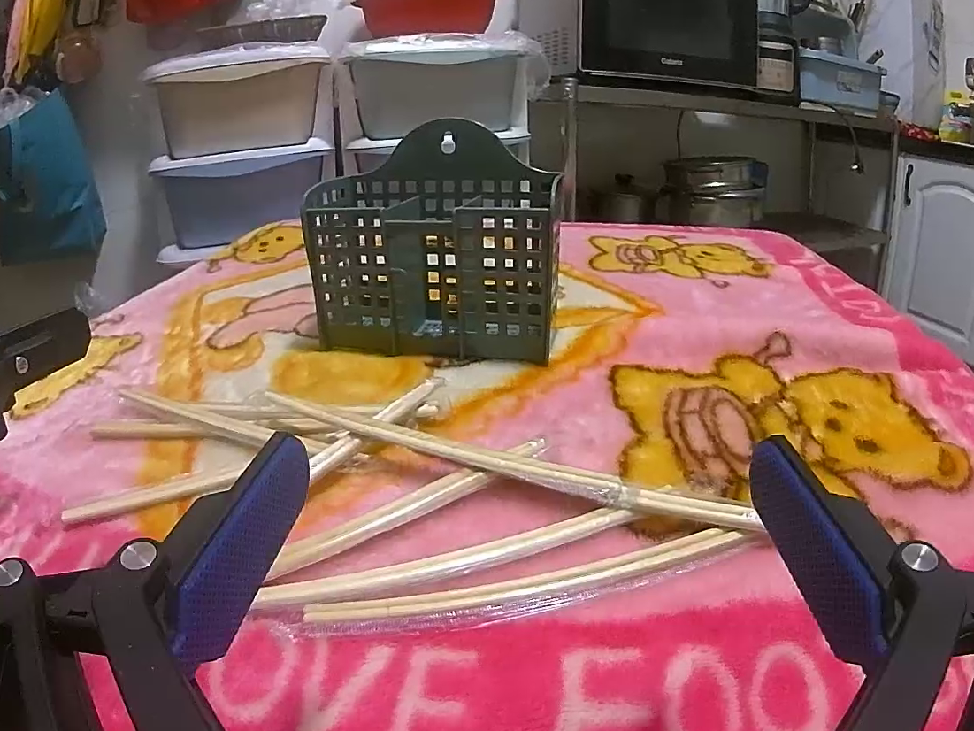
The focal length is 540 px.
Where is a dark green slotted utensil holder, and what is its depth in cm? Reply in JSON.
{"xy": [439, 257], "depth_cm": 35.6}
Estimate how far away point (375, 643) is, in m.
0.15
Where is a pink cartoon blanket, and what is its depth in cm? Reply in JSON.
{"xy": [713, 682], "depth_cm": 13.3}
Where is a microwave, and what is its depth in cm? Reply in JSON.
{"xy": [660, 19], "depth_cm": 95.6}
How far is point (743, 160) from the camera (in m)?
1.18
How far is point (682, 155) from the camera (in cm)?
152.9
